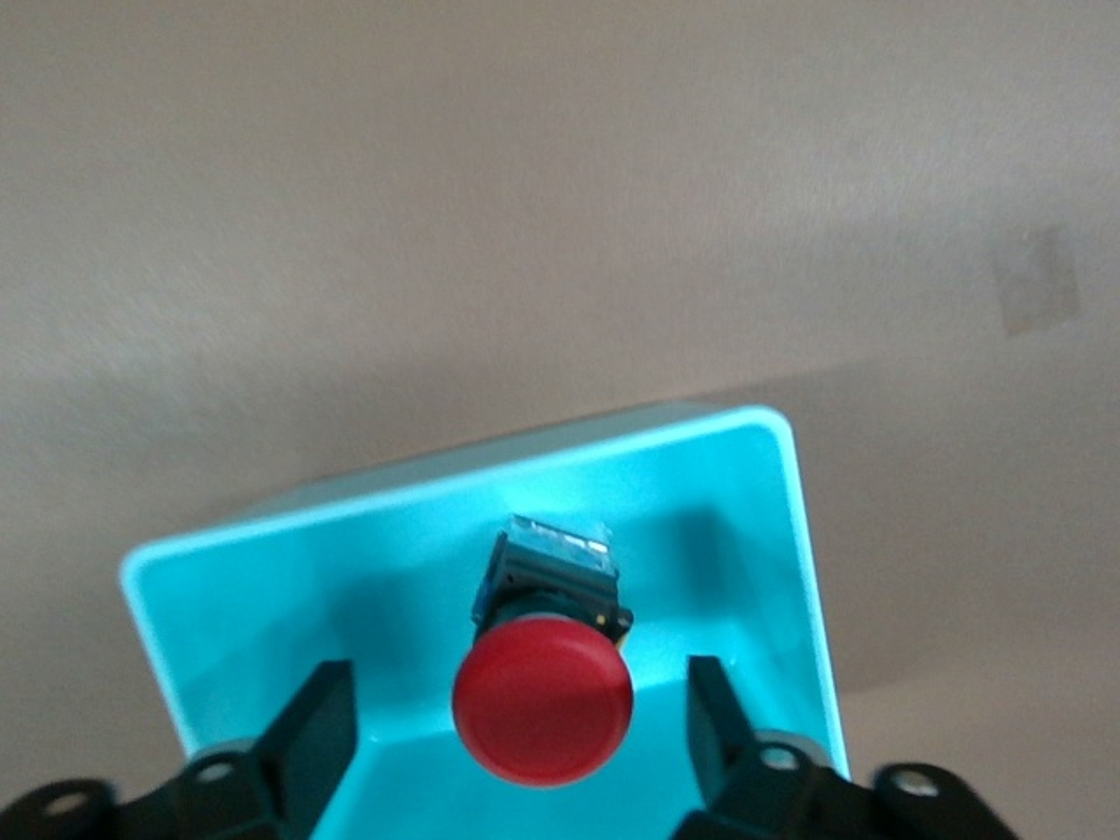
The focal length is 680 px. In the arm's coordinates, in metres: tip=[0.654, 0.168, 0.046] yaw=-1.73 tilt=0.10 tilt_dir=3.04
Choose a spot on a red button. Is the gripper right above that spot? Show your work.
Red button: pixel (541, 700)
Spot straight below the gripper: (522, 684)
Gap right in the picture ≈ 0.005 m
Gap up in the picture ≈ 0.010 m (as if seen from straight overhead; perspective puts the point's pixel below the landing spot)
Picture right, in the arm's axes = (cos(yaw), sin(yaw)) = (cos(-1.73), sin(-1.73)) = (-0.159, -0.987)
Picture up, in the arm's axes = (-sin(yaw), cos(yaw)) = (0.987, -0.159)
Move = gap right × picture right + gap up × picture up = 0.005 × (-0.159, -0.987) + 0.010 × (0.987, -0.159) = (0.009, -0.007) m
New position = tip + move = (0.654, 0.168) + (0.009, -0.007) = (0.663, 0.161) m
Distance to move = √(0.009² + (-0.007)²) = 0.011 m
Lined up (within 0.02 m)? 0.011 < 0.02, so yes
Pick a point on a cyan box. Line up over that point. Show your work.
Cyan box: pixel (735, 524)
Spot straight below the gripper: (522, 684)
Gap right in the picture ≈ 0.059 m
Gap up in the picture ≈ 0.028 m
Picture right, in the arm's axes = (cos(yaw), sin(yaw)) = (cos(-1.73), sin(-1.73)) = (-0.159, -0.987)
Picture up, in the arm's axes = (-sin(yaw), cos(yaw)) = (0.987, -0.159)
Move = gap right × picture right + gap up × picture up = 0.059 × (-0.159, -0.987) + 0.028 × (0.987, -0.159) = (0.018, -0.063) m
New position = tip + move = (0.654, 0.168) + (0.018, -0.063) = (0.672, 0.105) m
Distance to move = √(0.018² + (-0.063)²) = 0.066 m
Already lined up (within 0.02 m)? 0.066 ≥ 0.02, so no
